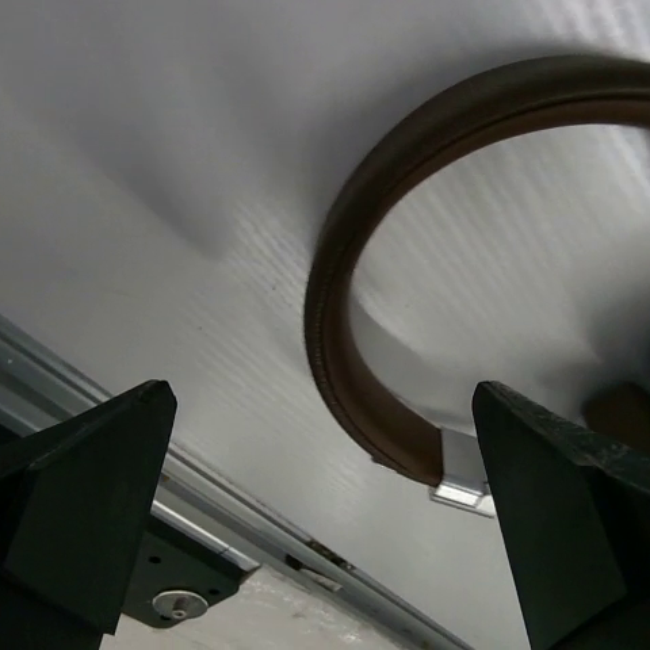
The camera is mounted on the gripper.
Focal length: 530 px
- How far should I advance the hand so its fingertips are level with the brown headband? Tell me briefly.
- Around 43 mm forward.
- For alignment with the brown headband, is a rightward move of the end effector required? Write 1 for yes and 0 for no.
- 1
